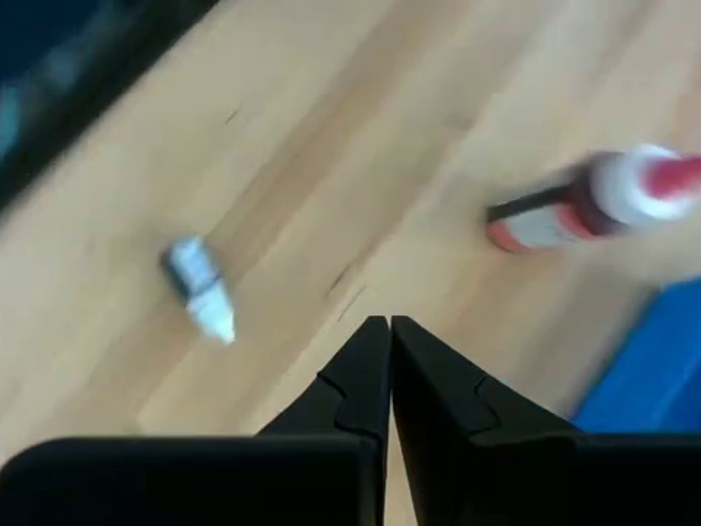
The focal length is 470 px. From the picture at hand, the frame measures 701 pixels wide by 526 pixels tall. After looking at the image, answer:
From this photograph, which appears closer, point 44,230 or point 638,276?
point 44,230

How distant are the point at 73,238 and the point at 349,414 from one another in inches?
7.75

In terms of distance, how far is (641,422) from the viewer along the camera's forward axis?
0.208 meters

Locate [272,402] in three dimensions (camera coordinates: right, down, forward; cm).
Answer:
(-3.7, 6.6, 22.7)

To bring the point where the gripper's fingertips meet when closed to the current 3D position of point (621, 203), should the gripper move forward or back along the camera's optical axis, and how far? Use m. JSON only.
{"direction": "forward", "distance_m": 0.065}

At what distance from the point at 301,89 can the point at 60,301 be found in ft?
0.495

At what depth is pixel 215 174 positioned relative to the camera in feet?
0.753

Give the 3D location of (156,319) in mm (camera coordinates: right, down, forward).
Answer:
(-88, 26, 218)

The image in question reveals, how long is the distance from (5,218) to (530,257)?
25.8 centimetres

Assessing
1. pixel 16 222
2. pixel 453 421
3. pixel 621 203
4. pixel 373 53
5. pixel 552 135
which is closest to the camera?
pixel 453 421

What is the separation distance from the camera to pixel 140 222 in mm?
220

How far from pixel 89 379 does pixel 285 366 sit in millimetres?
86

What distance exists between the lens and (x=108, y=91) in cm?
22.0

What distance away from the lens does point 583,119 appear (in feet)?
0.920

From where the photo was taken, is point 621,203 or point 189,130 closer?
point 621,203

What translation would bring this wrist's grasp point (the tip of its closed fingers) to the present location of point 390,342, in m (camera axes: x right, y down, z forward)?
(-0.004, -0.003, -0.017)

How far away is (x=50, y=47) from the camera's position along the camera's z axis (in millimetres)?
215

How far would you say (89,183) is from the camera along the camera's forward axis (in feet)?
0.710

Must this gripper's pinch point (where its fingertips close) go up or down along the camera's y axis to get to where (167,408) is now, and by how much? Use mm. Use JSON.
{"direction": "down", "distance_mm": 47}

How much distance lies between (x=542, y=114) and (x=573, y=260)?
0.086 metres

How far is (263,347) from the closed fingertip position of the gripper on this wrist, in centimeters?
13.2

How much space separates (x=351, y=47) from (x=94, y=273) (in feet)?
0.556

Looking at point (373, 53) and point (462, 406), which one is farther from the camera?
point (373, 53)

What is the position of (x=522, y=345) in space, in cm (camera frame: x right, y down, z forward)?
(9.4, 4.5, 25.9)

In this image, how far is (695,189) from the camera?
0.161 metres

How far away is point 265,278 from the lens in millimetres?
231

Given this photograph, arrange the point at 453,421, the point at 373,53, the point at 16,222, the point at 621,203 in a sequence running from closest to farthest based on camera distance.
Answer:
the point at 453,421, the point at 621,203, the point at 16,222, the point at 373,53
